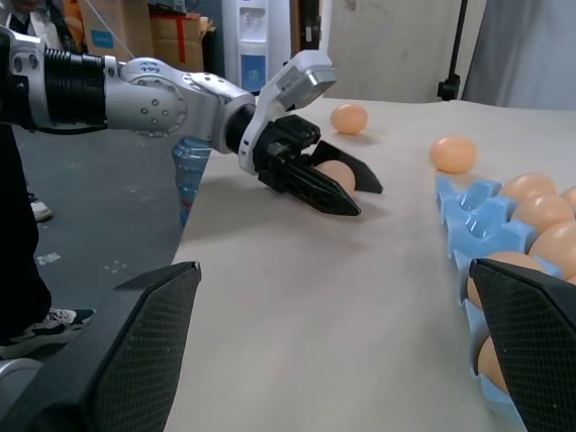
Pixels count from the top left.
What does the egg at (x=452, y=153) measure across? Round it. Answer in a sentence.
Answer:
To grasp the egg at (x=452, y=153), the gripper must open about 2 in.
What's the camera's distance to the egg at (x=452, y=153)? Round it. Answer in a sentence.
Answer:
The camera sees the egg at (x=452, y=153) at a depth of 17 in.
